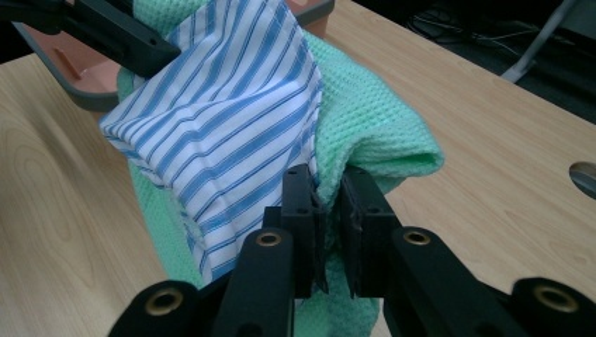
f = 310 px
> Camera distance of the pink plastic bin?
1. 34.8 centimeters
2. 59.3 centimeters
1
